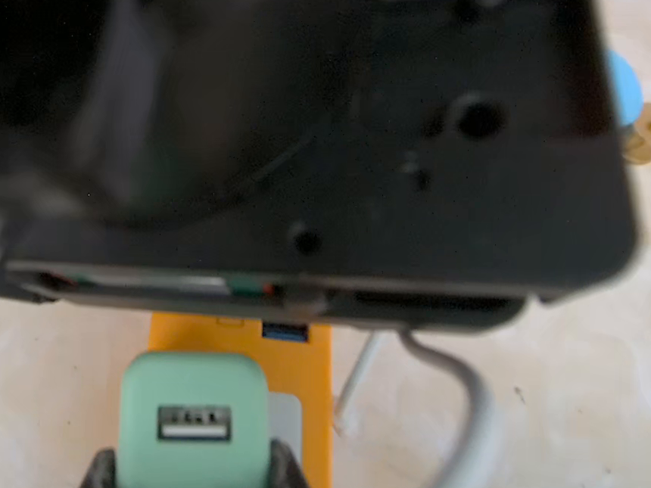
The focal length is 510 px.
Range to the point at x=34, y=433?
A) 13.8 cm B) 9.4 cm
A
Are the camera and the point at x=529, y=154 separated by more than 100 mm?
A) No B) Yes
A
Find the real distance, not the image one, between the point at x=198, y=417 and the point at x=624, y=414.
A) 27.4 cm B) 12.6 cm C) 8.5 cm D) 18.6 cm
D
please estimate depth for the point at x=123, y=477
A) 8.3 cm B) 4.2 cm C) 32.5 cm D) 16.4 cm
A
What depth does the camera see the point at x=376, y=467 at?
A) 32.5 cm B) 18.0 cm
B
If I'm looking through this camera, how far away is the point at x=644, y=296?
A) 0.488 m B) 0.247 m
B
